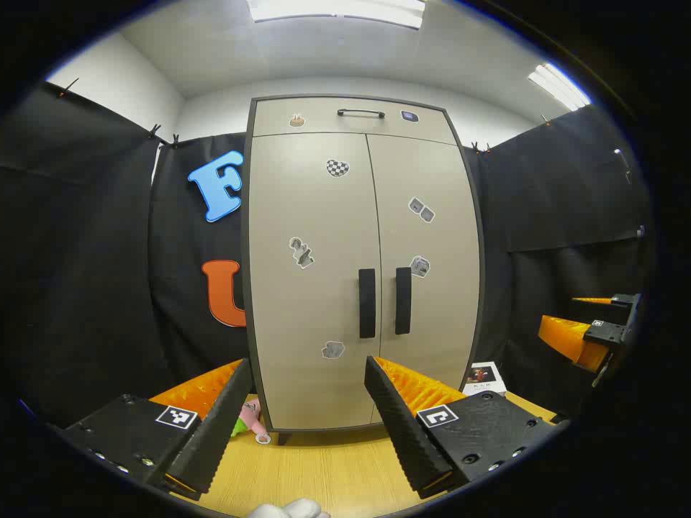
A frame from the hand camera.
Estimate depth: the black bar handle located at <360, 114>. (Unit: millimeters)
451 mm
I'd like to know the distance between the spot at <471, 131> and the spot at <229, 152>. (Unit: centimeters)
158 cm
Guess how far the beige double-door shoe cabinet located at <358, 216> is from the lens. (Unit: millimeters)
435 mm
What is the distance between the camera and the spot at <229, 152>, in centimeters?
81 cm
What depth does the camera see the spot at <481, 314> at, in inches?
18 in
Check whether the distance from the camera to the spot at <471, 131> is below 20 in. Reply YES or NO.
NO
